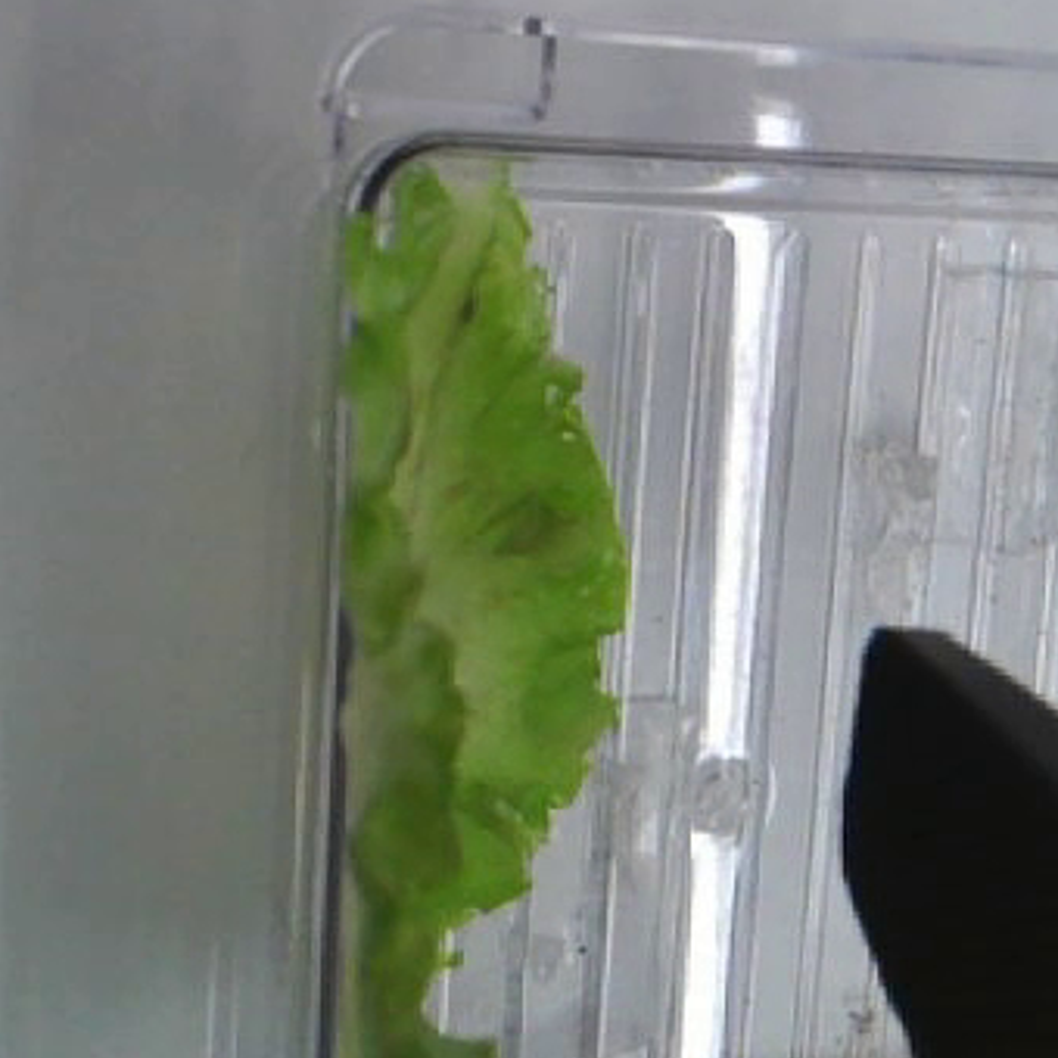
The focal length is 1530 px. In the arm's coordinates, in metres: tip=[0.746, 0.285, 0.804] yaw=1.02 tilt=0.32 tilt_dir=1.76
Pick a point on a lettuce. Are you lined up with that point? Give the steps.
Lettuce: pixel (483, 549)
Spot straight below the gripper: (382, 746)
Gap right in the image: about 0.028 m
Gap up in the image: about -0.002 m
Image right, in the arm's axes = (cos(yaw), sin(yaw)) = (cos(1.02), sin(1.02)) = (0.523, 0.852)
Image up, in the arm's axes = (-sin(yaw), cos(yaw)) = (-0.852, 0.523)
Move = gap right * image right + gap up * image up = 0.028 * (0.523, 0.852) + (-0.002) * (-0.852, 0.523) = (0.016, 0.023) m
Target = tip + move = (0.746, 0.285) + (0.016, 0.023) = (0.762, 0.308) m
Length of the move = sqrt(0.016^2 + 0.023^2) = 0.028 m
Lined up (within 0.02 m)? 0.028 >= 0.02, so no
